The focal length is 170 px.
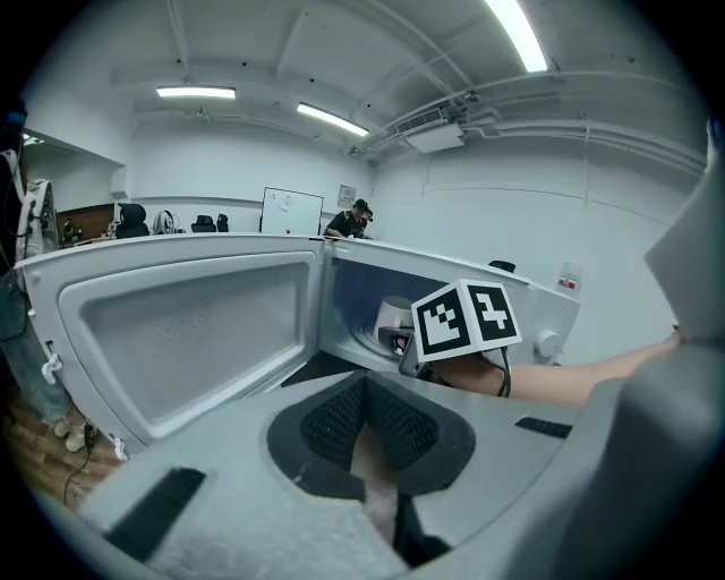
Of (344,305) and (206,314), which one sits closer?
(206,314)

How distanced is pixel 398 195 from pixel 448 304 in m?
4.111

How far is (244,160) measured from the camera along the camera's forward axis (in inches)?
102.88

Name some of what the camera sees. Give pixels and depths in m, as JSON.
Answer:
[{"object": "cup", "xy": [393, 321], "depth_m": 0.323}]

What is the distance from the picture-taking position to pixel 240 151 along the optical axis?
8.190ft

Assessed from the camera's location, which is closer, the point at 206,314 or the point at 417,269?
the point at 206,314

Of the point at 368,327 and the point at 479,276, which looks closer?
the point at 479,276

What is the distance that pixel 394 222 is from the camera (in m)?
3.717

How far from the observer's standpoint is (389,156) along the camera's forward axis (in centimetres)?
371.2

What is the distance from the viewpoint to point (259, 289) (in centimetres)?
20.1

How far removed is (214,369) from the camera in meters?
0.159

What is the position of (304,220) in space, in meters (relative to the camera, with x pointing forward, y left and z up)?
(3.396, 1.256, 1.431)

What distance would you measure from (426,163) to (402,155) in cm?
84.1

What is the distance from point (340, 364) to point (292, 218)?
3.600m

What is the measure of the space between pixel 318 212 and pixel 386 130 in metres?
2.223

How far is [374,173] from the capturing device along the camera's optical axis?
4.253 m

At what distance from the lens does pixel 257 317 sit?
210mm

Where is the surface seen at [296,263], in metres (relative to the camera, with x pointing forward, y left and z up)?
(0.244, 0.100, 0.036)
